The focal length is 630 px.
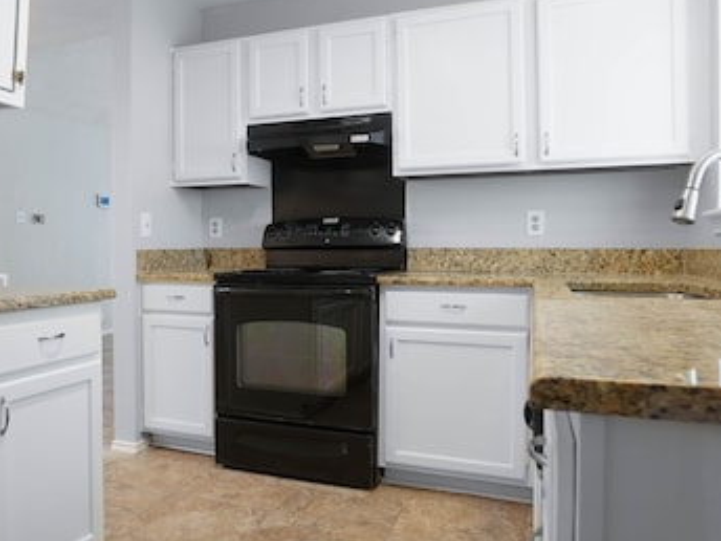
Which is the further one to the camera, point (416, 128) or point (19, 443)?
point (416, 128)

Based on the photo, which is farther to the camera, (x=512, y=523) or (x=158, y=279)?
(x=158, y=279)

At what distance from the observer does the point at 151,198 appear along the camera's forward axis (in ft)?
10.0

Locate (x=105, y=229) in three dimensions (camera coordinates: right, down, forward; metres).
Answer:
(-3.03, -0.49, 7.09)

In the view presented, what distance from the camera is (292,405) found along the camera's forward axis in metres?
2.65

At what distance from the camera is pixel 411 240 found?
319 centimetres

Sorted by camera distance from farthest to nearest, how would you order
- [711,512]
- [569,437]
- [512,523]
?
[512,523] > [569,437] > [711,512]

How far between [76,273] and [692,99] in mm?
5997

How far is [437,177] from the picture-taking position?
311 centimetres

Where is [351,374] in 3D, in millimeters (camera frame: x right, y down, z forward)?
(-51, 428, 2602)

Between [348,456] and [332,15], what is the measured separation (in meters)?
2.20

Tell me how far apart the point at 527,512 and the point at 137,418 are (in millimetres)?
1785

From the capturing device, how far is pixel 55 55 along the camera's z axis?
169 inches

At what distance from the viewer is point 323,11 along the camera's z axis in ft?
10.8

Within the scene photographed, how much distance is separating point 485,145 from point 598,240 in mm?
694

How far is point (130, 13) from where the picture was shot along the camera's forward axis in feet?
9.63

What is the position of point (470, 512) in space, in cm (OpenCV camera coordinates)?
(40, 91, 242)

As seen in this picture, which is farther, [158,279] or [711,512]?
[158,279]

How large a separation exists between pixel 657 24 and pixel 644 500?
8.38ft

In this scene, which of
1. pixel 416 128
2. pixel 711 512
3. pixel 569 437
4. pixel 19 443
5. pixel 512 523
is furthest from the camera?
pixel 416 128

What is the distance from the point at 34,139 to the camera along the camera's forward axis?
5803mm

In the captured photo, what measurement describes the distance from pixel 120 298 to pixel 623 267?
7.63 ft

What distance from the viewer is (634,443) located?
562mm
